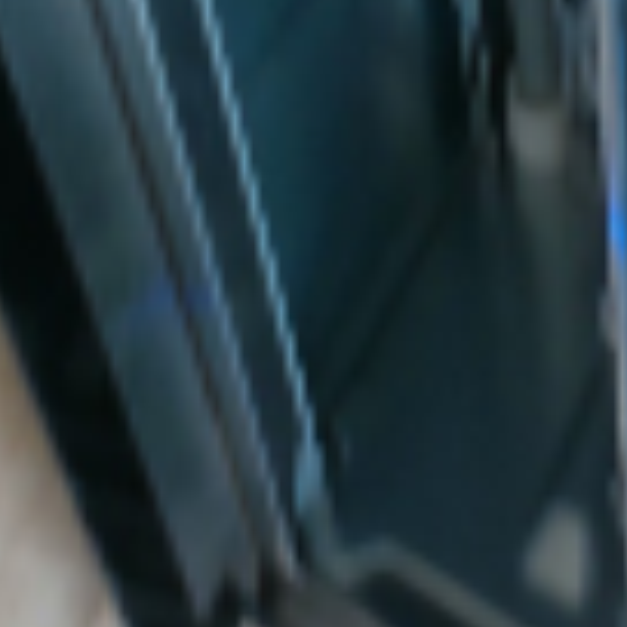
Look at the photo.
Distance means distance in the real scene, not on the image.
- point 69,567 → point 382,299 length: 2.9 inches
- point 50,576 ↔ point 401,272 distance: 3.3 inches
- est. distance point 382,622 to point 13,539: 2.6 inches
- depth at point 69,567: 8.5 inches
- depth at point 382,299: 9.3 inches
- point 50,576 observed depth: 8.4 inches
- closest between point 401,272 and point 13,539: point 13,539
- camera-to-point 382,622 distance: 7.9 inches
